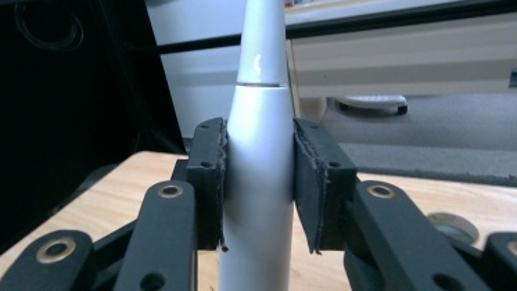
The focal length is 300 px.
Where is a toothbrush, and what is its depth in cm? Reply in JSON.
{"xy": [259, 160], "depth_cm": 9.2}
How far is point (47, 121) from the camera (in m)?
1.258
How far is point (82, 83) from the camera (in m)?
1.388
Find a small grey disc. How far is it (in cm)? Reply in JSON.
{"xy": [453, 225], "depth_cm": 32.2}
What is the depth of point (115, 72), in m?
1.482
